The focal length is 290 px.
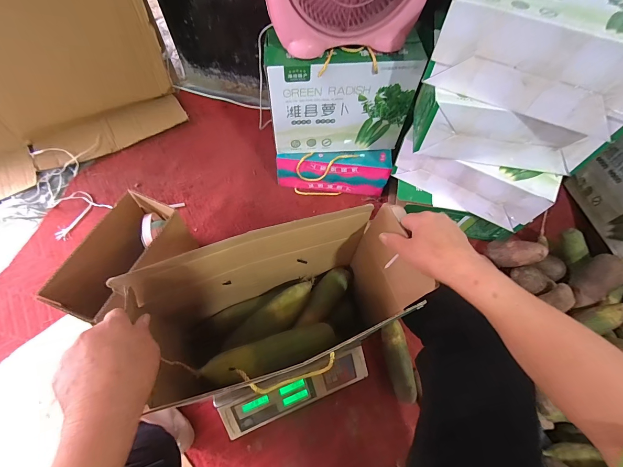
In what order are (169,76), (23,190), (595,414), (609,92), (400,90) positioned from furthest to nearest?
1. (169,76)
2. (23,190)
3. (400,90)
4. (609,92)
5. (595,414)

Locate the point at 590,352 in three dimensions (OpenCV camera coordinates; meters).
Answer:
(0.245, 0.105, 0.259)

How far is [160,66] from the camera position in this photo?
1.051 m

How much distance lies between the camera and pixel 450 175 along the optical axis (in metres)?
0.729

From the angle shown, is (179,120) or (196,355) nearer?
(196,355)

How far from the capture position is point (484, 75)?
21.05 inches

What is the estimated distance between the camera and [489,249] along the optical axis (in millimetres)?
841

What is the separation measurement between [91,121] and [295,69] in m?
0.839

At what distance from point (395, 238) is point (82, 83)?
1.193 meters

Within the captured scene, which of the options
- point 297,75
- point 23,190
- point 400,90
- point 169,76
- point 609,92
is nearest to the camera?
point 609,92

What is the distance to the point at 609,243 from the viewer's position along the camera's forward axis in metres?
0.820

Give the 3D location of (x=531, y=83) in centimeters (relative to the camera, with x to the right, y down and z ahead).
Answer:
(38.0, -25.9, 50.9)

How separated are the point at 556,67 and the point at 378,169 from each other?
1.419 feet

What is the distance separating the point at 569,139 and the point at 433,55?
12.32 inches

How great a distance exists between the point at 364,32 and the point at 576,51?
37.7 centimetres

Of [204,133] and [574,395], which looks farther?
[204,133]

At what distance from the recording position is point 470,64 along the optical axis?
1.747 ft

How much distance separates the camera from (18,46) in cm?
87.7

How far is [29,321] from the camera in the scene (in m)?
0.762

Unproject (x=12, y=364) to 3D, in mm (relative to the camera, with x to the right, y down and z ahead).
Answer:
(-710, 312, 702)

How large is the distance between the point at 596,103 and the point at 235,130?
964mm

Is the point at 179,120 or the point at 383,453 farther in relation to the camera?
the point at 179,120

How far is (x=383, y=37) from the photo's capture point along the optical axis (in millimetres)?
629
